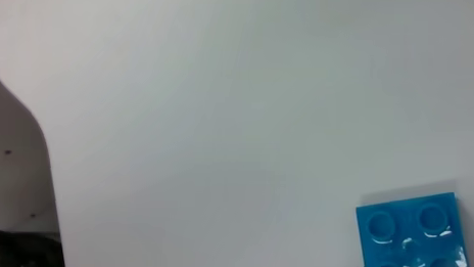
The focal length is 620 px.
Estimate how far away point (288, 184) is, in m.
0.218
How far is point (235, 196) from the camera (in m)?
0.224
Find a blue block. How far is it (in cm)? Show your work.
Position in the image: (416, 261)
Edge pixels: (364, 259), (464, 243)
Size in the image = sqrt((464 - 364)^2 + (259 - 243)^2) = 101 px
Real size: about 3.0 cm
Distance = focal length * real size / size in the image = 620 * 3.0 / 101 = 18.4 cm
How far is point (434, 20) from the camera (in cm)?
21.5
